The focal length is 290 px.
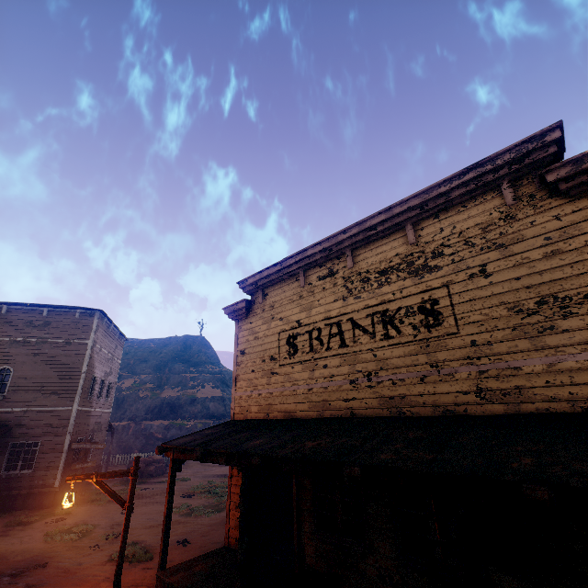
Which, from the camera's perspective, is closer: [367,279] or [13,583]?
[367,279]

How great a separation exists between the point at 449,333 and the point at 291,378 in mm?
4306

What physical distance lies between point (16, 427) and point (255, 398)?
16.6m

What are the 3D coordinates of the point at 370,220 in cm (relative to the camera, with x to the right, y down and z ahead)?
(193, -186, 741)

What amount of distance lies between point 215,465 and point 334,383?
26250mm

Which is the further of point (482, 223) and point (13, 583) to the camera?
point (13, 583)

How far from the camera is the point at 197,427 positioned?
3509 cm

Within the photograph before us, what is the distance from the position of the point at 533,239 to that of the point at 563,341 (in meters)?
1.82

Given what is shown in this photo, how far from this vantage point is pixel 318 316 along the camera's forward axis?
8.19 meters

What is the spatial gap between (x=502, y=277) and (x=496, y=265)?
10.9 inches

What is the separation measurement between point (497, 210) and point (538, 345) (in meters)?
2.64

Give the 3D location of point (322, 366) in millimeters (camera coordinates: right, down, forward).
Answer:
(730, 1878, 7656)

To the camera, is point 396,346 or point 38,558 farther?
point 38,558

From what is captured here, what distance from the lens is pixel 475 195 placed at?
606 centimetres

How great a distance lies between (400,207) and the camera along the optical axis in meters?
6.91

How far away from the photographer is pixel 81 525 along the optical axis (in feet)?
42.8

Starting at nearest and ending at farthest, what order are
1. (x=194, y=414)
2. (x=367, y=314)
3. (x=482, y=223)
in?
(x=482, y=223) → (x=367, y=314) → (x=194, y=414)

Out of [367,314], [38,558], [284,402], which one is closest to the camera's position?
[367,314]

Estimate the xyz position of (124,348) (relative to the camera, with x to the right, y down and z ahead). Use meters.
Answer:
(-35.13, 11.33, 60.94)

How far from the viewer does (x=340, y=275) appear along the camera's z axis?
8.02 metres

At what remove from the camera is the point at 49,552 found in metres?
10.6

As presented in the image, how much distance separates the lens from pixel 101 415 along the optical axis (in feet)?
72.7

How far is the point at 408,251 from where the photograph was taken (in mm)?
6824
